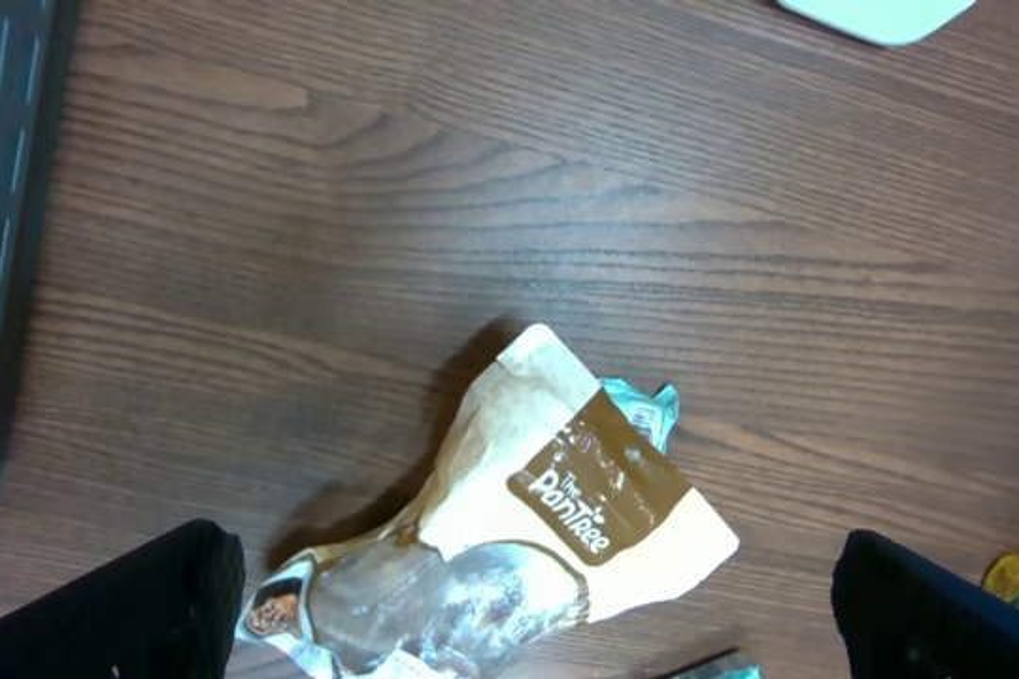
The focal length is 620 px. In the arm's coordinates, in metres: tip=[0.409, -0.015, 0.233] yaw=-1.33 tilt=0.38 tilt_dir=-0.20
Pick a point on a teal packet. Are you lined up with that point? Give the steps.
Teal packet: pixel (651, 412)
Going straight down, the gripper lands at: (455, 352)
Gap right in the image ≈ 0.104 m
Gap up in the image ≈ -0.032 m
Image right, in the arm's axes = (cos(yaw), sin(yaw)) = (cos(-1.33), sin(-1.33)) = (0.238, -0.971)
Image up, in the arm's axes = (-sin(yaw), cos(yaw)) = (0.971, 0.238)
Move = gap right × image right + gap up × image up = 0.104 × (0.238, -0.971) + (-0.032) × (0.971, 0.238) = (-0.006, -0.109) m
Target = tip + move = (0.409, -0.015) + (-0.006, -0.109) = (0.403, -0.124) m
Distance to move = √((-0.006)² + (-0.109)²) = 0.109 m
Lined up (within 0.02 m)? 0.109 ≥ 0.02, so no
